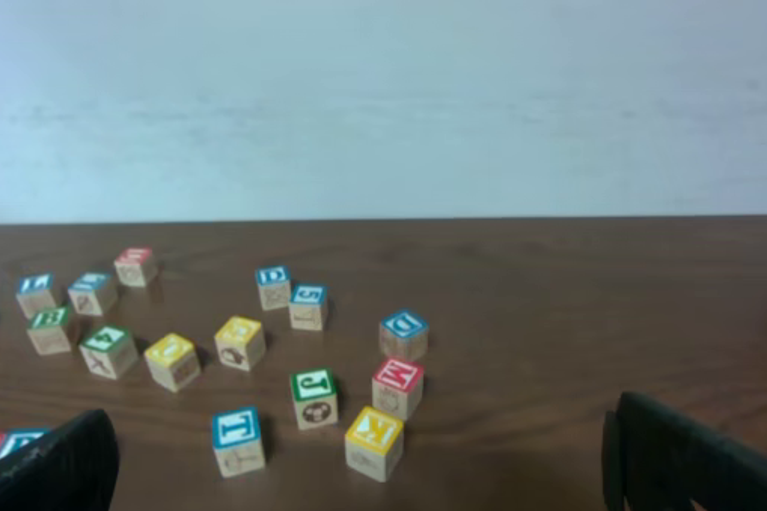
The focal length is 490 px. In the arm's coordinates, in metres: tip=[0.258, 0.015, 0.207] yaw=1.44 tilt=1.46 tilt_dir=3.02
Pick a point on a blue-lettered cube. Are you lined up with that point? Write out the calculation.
Blue-lettered cube: pixel (403, 326)
Where the gripper would land if lowered vertically: below the image
Gap right in the image ≈ 0.034 m
Gap up in the image ≈ 0.267 m
Image right, in the arm's axes = (cos(yaw), sin(yaw)) = (cos(1.44), sin(1.44)) = (0.130, 0.991)
Image up, in the arm's axes = (-sin(yaw), cos(yaw)) = (-0.991, 0.130)
Move = gap right × image right + gap up × image up = 0.034 × (0.130, 0.991) + 0.267 × (-0.991, 0.130) = (-0.260, 0.068) m
Goal = tip + move = (0.258, 0.015) + (-0.260, 0.068) = (-0.002, 0.083) m
Distance to move = √((-0.260)² + 0.068²) = 0.269 m
Lined up (within 0.02 m)? 0.269 ≥ 0.02, so no
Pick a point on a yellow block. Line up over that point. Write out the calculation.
Yellow block: pixel (375, 430)
Where the gripper would land if lowered vertically: below the image
Gap right in the image ≈ 0.007 m
Gap up in the image ≈ 0.161 m
Image right, in the arm's axes = (cos(yaw), sin(yaw)) = (cos(1.44), sin(1.44)) = (0.130, 0.991)
Image up, in the arm's axes = (-sin(yaw), cos(yaw)) = (-0.991, 0.130)
Move = gap right × image right + gap up × image up = 0.007 × (0.130, 0.991) + 0.161 × (-0.991, 0.130) = (-0.159, 0.028) m
Goal = tip + move = (0.258, 0.015) + (-0.159, 0.028) = (0.099, 0.043) m
Distance to move = √((-0.159)² + 0.028²) = 0.161 m
Lined up before the move (within 0.02 m)? 0.161 ≥ 0.02, so no
